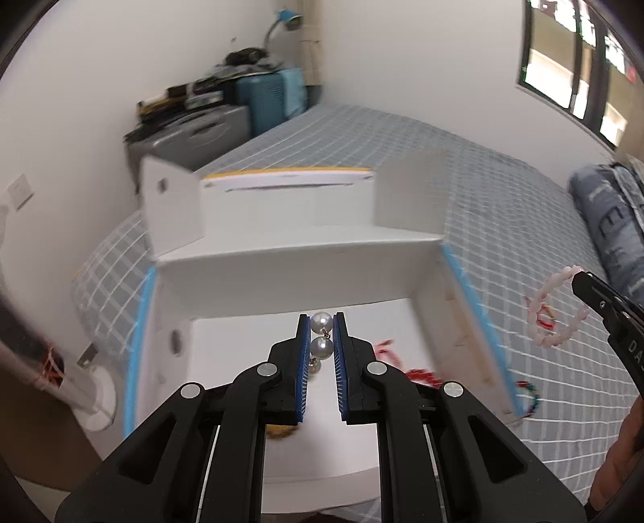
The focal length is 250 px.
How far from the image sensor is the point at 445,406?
57mm

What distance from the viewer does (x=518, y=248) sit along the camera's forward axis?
497 mm

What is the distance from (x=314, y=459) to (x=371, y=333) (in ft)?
0.593

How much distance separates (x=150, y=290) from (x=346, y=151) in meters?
0.759

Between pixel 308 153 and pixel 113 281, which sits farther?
pixel 308 153

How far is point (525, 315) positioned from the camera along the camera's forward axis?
345 mm

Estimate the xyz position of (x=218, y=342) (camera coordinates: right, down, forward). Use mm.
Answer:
(-134, 103, 295)

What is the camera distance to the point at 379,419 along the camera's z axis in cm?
6.4

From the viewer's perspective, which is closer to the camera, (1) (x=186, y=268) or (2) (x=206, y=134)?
(1) (x=186, y=268)

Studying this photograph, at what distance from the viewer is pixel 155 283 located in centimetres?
21.7

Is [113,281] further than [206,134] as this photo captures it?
No

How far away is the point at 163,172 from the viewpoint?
0.840 feet

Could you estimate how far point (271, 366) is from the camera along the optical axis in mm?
78

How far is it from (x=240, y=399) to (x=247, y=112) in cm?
101.4

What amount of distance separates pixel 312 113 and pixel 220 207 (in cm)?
83.5

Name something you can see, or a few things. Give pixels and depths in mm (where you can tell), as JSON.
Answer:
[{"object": "multicoloured bead bracelet", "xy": [527, 396]}, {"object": "open white box", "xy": [306, 261], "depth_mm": 267}, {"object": "pearl earring", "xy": [321, 346], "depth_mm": 113}, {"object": "white roll", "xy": [93, 394]}]

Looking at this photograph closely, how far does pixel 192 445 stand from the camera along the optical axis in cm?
4.7

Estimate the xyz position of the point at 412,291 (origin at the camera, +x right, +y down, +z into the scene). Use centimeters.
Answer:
(13.7, 4.0, 34.8)
